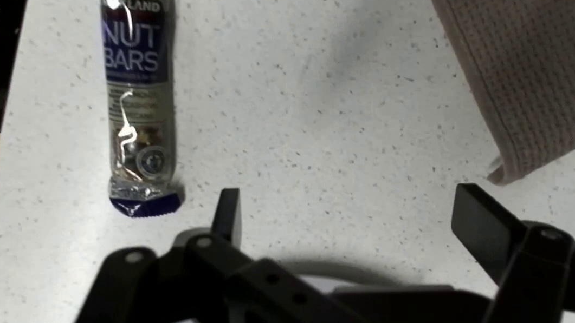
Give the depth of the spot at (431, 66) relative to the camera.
9.3 inches
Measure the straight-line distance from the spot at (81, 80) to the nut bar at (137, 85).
1.8 inches
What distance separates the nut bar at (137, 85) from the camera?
8.5 inches
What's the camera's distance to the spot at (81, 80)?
9.2 inches
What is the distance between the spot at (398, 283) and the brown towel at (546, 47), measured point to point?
7.0 inches
